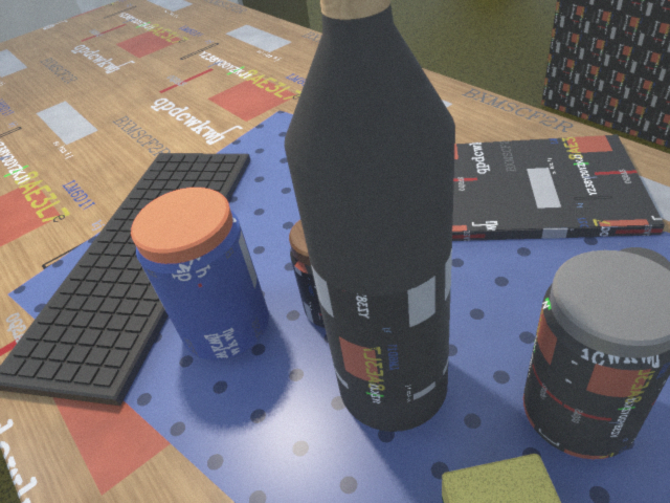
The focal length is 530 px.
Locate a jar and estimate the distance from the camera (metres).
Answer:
[201, 271], 0.393 metres

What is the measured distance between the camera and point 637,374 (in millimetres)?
292

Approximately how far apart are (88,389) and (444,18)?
2.621 meters

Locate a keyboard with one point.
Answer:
[109,297]

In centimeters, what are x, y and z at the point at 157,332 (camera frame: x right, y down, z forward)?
(-16.6, 7.6, 49.7)

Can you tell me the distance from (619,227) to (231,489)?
0.416 m

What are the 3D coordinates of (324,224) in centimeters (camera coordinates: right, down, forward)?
(-0.6, -1.4, 27.1)

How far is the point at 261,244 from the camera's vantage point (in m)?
0.575

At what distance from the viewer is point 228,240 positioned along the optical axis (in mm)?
404

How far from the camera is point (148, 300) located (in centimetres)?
51.5

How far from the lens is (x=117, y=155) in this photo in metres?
0.752

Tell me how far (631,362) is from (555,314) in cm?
4.5

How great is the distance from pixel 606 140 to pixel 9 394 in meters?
0.664

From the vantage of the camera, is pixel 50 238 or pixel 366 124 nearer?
pixel 366 124

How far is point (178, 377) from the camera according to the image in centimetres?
46.3

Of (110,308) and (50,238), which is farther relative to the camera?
(50,238)

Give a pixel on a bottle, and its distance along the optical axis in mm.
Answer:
(377, 214), 255 mm

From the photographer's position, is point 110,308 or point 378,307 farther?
point 110,308

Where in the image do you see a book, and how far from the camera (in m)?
(550, 191), 0.557 m

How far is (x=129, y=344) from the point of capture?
0.475m

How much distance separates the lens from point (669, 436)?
1.222 feet
